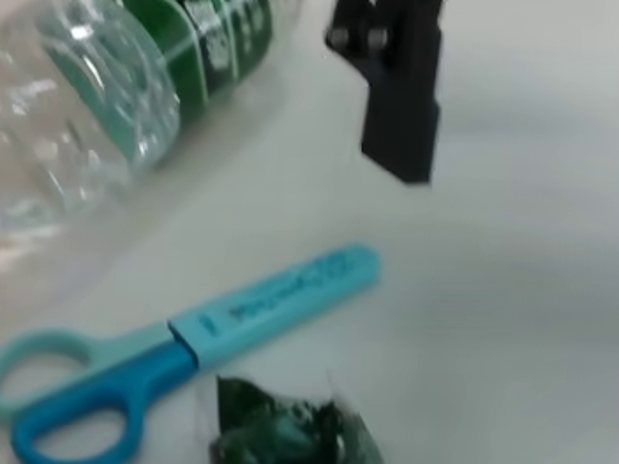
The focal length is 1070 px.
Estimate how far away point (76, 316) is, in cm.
31.5
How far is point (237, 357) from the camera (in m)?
0.305
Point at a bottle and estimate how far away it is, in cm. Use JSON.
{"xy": [78, 92], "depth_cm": 31.4}
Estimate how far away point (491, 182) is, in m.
0.355
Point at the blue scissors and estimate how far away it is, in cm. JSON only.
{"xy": [141, 366], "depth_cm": 29.2}
